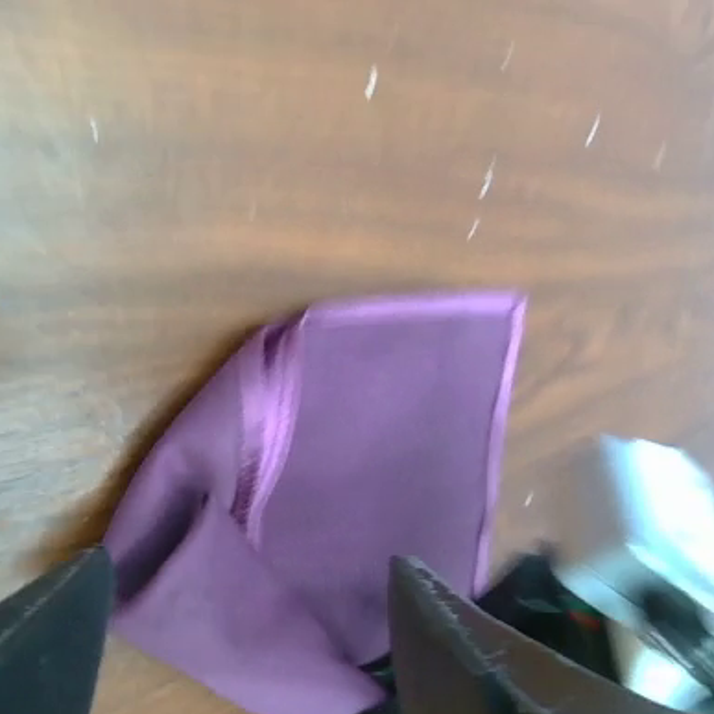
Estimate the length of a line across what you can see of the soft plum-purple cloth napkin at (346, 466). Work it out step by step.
Physical size ≈ 18.7 cm
Opposite edges: (215, 690), (448, 294)
Apparent size = √((448 - 215)² + (690 - 294)²) = 459 px
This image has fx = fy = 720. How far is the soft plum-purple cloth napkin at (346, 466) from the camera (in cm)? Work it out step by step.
Distance = focal length · physical size / apparent size = 720 · 18.7 / 459 = 29.3 cm
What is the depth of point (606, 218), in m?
0.389
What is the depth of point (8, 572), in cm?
20.3
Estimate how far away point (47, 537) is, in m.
0.209
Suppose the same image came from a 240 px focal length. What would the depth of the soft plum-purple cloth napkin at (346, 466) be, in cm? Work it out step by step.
Distance = focal length · physical size / apparent size = 240 · 18.7 / 459 = 9.8 cm
